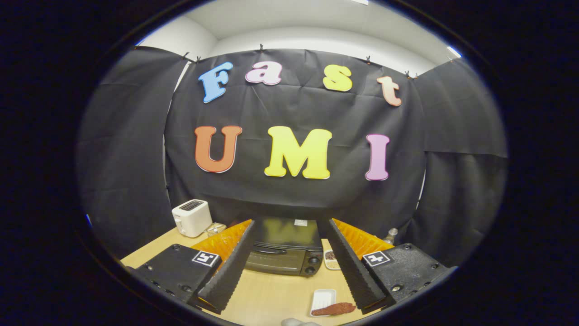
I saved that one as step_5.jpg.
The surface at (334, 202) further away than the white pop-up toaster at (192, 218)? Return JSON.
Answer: {"answer": true}
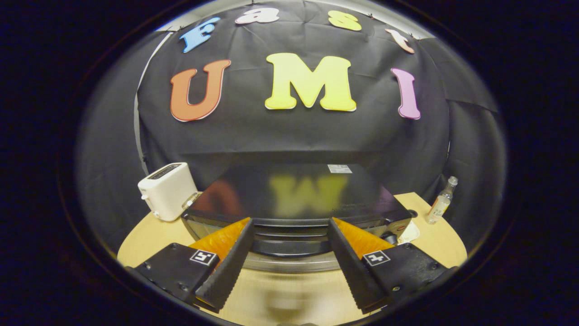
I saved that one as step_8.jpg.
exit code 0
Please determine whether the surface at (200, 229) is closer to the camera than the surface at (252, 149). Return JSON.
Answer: {"answer": true}
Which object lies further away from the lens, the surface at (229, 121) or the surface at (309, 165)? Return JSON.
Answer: {"answer": "surface at (229, 121)"}
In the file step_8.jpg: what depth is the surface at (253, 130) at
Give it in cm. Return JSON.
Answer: {"answer_cm": 50.4}
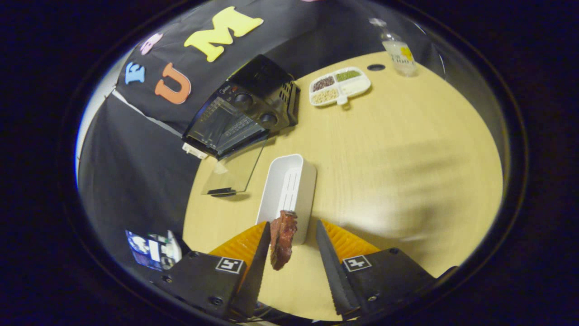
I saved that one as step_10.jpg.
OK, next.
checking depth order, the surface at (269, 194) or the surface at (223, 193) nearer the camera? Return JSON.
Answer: {"answer": "surface at (269, 194)"}
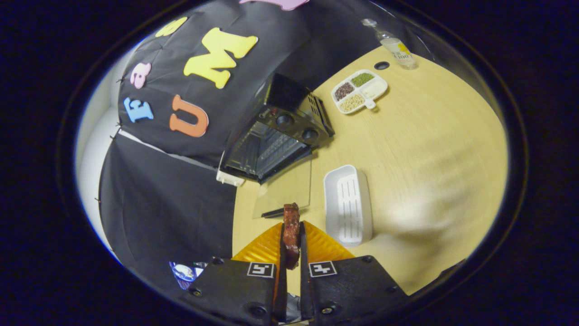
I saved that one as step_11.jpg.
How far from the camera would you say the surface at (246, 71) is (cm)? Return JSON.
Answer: {"answer_cm": 49.1}
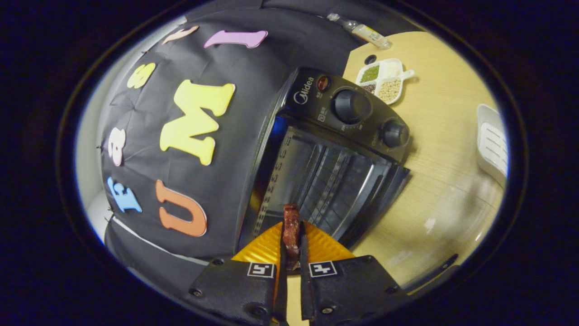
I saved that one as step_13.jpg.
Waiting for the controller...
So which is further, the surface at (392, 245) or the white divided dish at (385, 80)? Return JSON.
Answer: {"answer": "white divided dish at (385, 80)"}
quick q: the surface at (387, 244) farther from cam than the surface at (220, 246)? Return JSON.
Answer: {"answer": false}
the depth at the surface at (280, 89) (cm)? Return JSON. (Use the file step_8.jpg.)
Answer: {"answer_cm": 47.2}
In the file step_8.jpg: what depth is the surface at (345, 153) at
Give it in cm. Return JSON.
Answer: {"answer_cm": 54.1}
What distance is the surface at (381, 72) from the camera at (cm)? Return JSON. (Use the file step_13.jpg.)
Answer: {"answer_cm": 21.5}
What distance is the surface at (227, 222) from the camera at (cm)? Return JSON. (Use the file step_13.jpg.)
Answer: {"answer_cm": 52.7}
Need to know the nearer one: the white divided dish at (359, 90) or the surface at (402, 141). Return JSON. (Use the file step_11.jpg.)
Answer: {"answer": "surface at (402, 141)"}
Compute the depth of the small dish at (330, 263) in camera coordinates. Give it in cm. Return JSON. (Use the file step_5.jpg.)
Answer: {"answer_cm": 44.8}
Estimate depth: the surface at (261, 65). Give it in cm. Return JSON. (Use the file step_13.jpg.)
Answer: {"answer_cm": 43.7}
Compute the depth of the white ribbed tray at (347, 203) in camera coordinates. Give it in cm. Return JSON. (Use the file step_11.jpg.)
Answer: {"answer_cm": 24.2}
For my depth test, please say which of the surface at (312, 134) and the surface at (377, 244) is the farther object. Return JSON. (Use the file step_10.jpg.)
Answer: {"answer": "surface at (312, 134)"}
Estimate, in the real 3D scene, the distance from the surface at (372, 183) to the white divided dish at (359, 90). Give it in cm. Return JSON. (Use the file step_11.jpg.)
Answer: {"answer_cm": 27.4}
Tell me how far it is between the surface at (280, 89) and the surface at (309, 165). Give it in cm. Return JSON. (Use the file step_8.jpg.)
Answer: {"answer_cm": 35.4}
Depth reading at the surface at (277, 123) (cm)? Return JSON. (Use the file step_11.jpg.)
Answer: {"answer_cm": 27.8}
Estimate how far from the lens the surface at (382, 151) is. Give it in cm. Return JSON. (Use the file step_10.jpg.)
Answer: {"answer_cm": 18.2}
